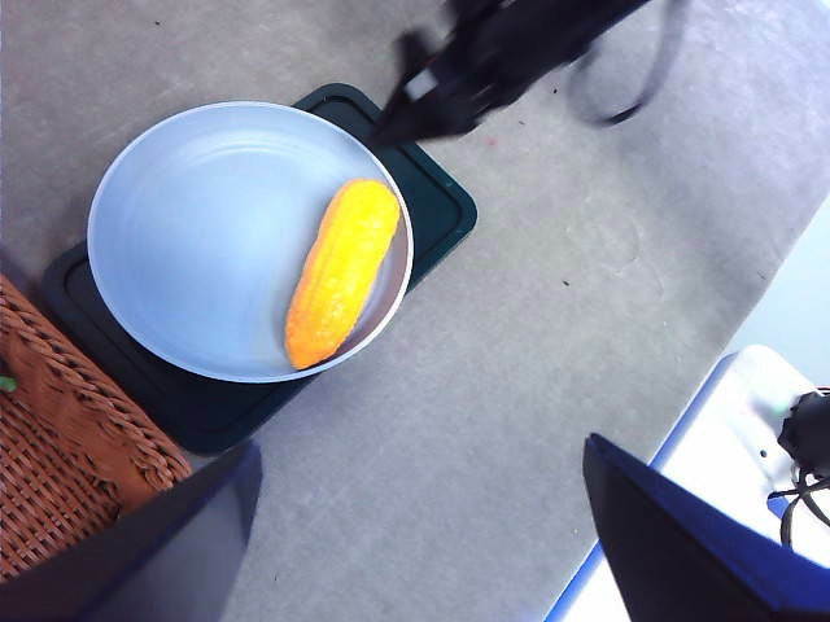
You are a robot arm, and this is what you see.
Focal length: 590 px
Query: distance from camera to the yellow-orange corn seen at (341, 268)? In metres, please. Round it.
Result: ~0.36 metres
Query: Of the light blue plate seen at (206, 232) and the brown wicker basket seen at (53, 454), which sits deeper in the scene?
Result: the light blue plate
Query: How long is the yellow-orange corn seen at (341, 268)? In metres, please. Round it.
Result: ~0.13 metres
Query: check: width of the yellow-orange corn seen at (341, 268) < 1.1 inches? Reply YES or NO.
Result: NO
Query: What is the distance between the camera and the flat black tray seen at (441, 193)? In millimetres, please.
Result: ~459 millimetres
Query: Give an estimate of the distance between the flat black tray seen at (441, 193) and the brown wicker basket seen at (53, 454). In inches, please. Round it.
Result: ~12 inches
